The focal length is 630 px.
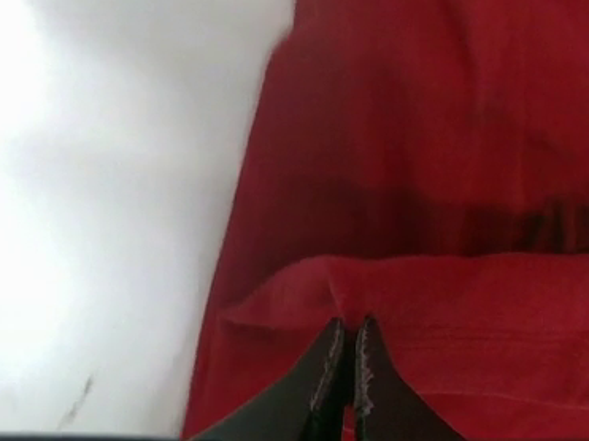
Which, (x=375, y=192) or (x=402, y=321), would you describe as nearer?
(x=402, y=321)

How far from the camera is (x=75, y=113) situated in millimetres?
204

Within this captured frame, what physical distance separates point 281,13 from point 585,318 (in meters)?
0.163

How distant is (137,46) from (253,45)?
0.120ft

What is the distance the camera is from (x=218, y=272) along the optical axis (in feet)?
0.759

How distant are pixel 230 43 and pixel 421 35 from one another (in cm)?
6.7

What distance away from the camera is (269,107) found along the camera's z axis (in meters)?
0.220

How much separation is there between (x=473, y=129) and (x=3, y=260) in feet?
0.564

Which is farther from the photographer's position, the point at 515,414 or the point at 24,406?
the point at 515,414

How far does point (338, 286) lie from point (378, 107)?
0.071 m

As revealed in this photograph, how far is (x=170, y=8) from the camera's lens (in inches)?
8.03

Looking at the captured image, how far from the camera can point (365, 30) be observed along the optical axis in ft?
0.713

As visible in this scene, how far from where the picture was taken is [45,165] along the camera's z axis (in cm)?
20.6

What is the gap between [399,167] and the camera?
0.774ft

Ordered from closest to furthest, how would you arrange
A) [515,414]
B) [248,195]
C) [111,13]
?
[111,13] < [248,195] < [515,414]

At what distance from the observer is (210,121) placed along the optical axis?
0.217 meters

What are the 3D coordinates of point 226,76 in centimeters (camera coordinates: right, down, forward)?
(-2.2, -4.7, 21.5)

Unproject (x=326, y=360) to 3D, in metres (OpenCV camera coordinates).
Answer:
(0.006, 0.026, 0.113)

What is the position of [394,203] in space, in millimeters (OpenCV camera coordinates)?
(39, -6, 239)

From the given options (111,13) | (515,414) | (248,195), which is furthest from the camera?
(515,414)

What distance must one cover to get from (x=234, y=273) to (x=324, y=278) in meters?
0.043

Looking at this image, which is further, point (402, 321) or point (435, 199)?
point (435, 199)

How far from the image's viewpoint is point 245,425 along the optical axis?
3.33 inches
